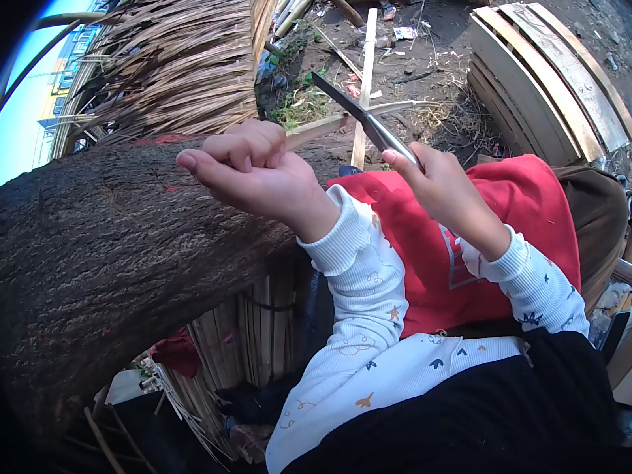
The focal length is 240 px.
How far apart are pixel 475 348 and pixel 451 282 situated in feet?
0.402

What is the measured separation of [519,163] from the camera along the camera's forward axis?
0.849ft

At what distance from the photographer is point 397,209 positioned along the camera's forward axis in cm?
33.6

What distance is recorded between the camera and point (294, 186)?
0.181 m

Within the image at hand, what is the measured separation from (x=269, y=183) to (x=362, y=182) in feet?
0.699

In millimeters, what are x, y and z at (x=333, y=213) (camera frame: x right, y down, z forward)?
(17, -23, 242)

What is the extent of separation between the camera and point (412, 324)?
361mm

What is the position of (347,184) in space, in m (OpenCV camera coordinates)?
(0.046, -0.077, 0.347)

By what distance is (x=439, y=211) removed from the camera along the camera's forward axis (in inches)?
8.81

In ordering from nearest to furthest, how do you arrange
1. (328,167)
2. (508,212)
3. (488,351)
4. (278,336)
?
(488,351), (508,212), (328,167), (278,336)

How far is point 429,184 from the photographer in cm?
22.5

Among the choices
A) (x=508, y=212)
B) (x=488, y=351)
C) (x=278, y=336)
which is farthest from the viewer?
(x=278, y=336)

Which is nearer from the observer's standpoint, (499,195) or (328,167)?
(499,195)

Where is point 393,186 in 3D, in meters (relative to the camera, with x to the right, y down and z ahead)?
(0.117, -0.077, 0.349)

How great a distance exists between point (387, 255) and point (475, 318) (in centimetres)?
22.6

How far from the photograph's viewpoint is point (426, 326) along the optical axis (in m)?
0.358

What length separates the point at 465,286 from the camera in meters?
0.344

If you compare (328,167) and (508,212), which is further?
(328,167)

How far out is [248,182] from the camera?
155mm

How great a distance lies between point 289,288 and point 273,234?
0.353 meters

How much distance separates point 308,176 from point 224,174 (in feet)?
0.258

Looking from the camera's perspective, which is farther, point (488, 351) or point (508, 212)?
point (508, 212)

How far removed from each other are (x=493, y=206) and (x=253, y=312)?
69.6cm
